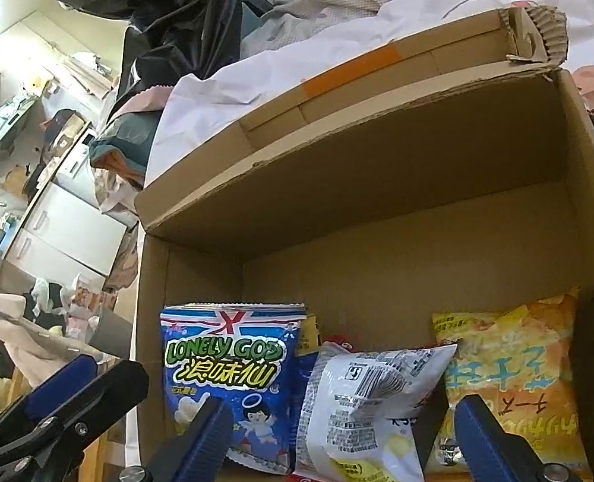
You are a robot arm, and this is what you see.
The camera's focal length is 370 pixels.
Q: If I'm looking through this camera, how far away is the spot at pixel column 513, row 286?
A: From where the picture was taken, the spot at pixel column 513, row 286 is about 0.184 m away.
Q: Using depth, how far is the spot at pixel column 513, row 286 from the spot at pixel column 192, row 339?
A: A string stretched from the spot at pixel column 513, row 286 to the spot at pixel column 192, row 339 would measure 0.203 m.
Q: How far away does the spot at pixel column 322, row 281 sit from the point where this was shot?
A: As far as I can tell, the spot at pixel column 322, row 281 is 0.272 m from the camera.
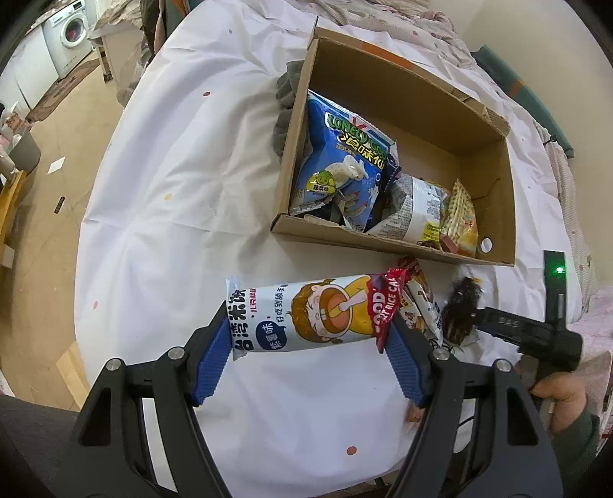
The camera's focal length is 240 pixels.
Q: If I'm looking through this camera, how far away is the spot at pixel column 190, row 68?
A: From where the picture was taken, the spot at pixel column 190, row 68 is about 0.241 m away.
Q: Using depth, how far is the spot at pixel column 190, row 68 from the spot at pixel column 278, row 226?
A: A string stretched from the spot at pixel column 190, row 68 to the spot at pixel column 278, row 226 would measure 0.288 m.
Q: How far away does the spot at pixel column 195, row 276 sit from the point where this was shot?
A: As far as I can tell, the spot at pixel column 195, row 276 is 0.201 m from the camera.
